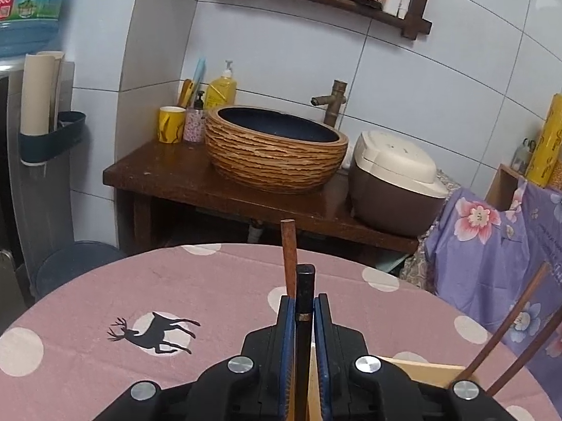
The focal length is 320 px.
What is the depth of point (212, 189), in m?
0.694
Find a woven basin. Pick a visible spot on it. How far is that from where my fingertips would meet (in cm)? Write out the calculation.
Where the fingertips would meet: at (303, 305), depth ~ 13.1 cm
Woven basin: at (265, 148), depth ~ 66.8 cm
Forward = object depth - fingertip depth = 66.8 - 13.1 = 53.7 cm
Right of the fingertips ~ -8.4 cm
Down from the fingertips ~ -19.7 cm
Straight-line distance = sqrt(forward**2 + right**2 + down**2) = sqrt(53.7**2 + (-8.4)**2 + (-19.7)**2) = 57.8 cm
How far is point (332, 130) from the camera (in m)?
0.889
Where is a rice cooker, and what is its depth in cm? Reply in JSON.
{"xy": [399, 193], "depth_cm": 64.9}
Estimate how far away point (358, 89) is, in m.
1.008
